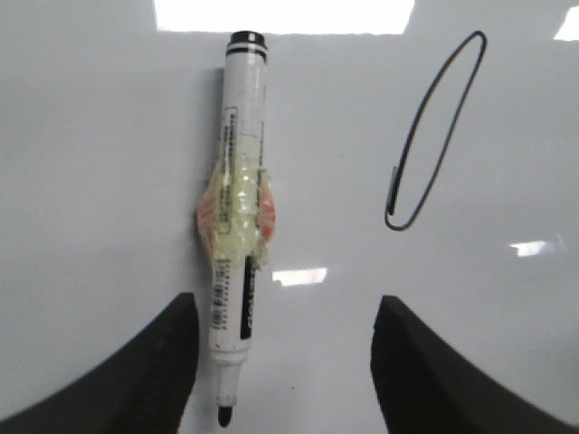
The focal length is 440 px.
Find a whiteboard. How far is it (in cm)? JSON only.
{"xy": [109, 108], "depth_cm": 17.7}
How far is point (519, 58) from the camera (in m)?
0.228
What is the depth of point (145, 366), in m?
0.077
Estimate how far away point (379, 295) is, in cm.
20.5
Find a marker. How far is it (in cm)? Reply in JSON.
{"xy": [238, 172], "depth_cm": 15.9}
